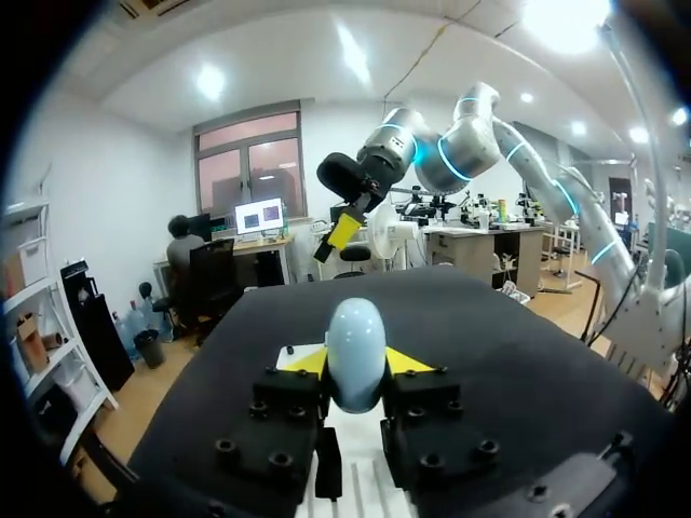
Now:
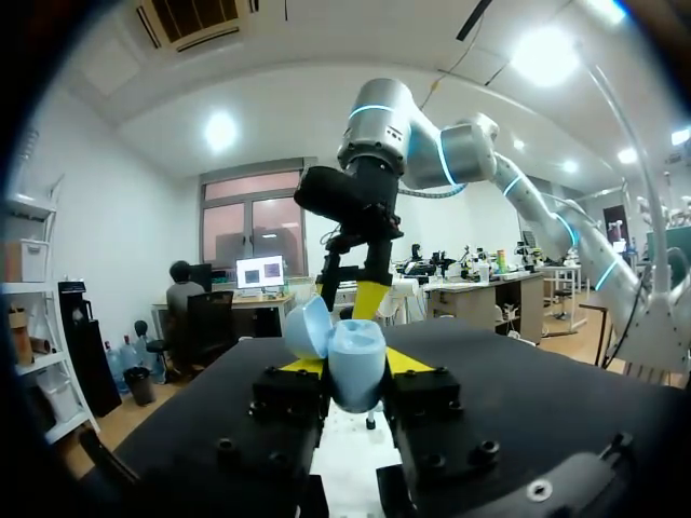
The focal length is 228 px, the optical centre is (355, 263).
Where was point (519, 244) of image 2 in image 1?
[521, 195]
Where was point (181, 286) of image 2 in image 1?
[181, 241]
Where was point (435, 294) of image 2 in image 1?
[434, 236]
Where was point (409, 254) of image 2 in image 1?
[410, 195]
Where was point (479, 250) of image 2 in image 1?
[480, 196]
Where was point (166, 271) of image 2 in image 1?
[165, 228]
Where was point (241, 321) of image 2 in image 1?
[243, 265]
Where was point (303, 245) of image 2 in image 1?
[302, 185]
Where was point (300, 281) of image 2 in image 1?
[300, 221]
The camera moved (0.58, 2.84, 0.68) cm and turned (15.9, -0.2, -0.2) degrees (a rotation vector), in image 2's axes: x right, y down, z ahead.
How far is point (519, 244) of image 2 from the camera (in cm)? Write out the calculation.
Match in image 1: (521, 195)
Lens distortion: too large to triangulate
Depth ≈ 158.3 cm
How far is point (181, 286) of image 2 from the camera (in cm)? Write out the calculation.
Match in image 1: (181, 241)
Lens distortion: too large to triangulate
Depth ≈ 147.4 cm
